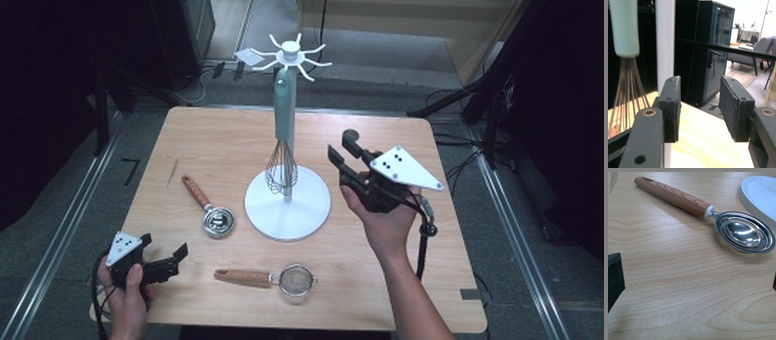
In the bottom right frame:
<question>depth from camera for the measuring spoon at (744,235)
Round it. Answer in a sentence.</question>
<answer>The measuring spoon at (744,235) sits about 18 centimetres away.</answer>
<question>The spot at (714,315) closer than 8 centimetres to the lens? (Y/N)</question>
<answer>N.</answer>
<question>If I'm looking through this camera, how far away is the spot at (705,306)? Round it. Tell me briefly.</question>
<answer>Somewhere near 12 centimetres.</answer>
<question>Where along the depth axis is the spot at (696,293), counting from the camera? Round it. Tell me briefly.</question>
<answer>Depth: 13 centimetres.</answer>
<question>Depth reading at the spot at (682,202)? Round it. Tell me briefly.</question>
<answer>19 centimetres or so.</answer>
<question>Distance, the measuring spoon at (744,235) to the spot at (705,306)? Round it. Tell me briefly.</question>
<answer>Somewhere around 10 centimetres.</answer>
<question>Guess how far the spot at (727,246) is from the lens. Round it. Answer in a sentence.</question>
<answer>The depth is 18 centimetres.</answer>
